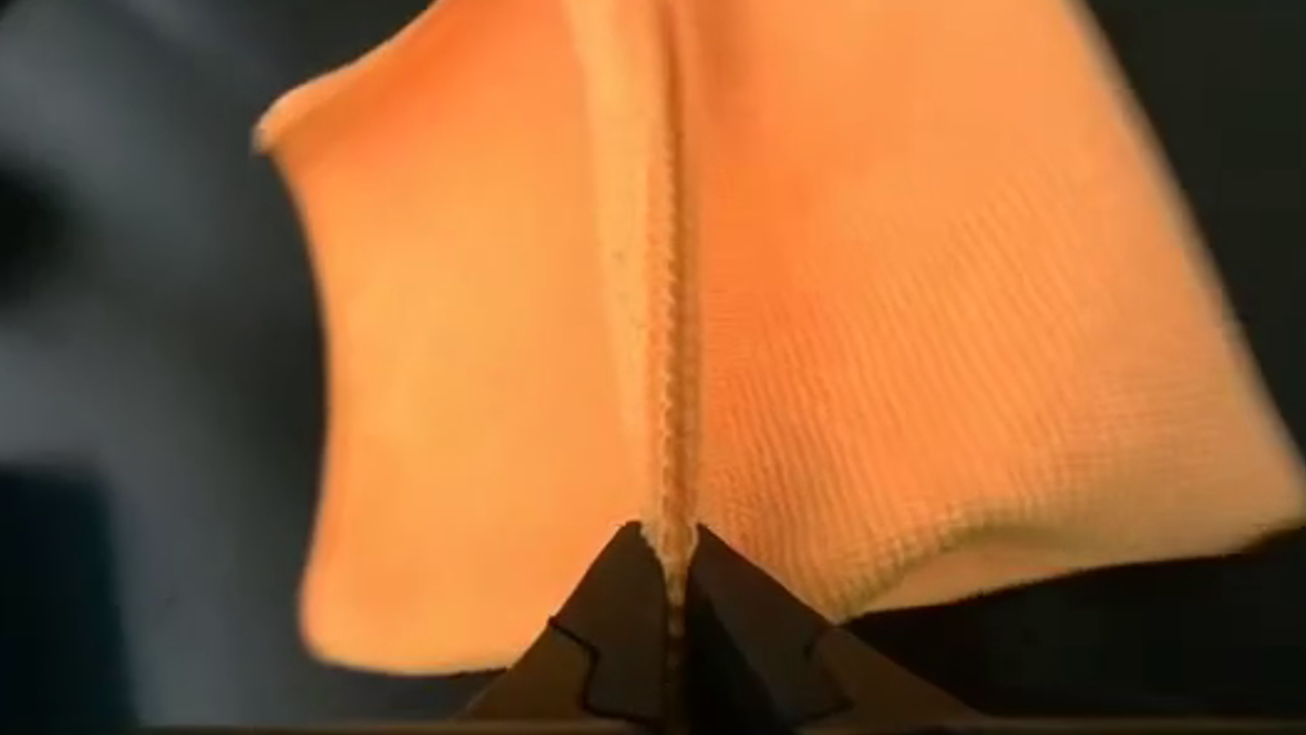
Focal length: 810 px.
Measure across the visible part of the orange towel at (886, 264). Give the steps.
Physical size ≈ 18.8 cm
Edge pixels: (330, 340), (1193, 223)
Size in the image = √((1193 - 330)² + (340 - 223)²) = 871 px
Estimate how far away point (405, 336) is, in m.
0.20
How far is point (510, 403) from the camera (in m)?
0.18
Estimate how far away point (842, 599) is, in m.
0.13
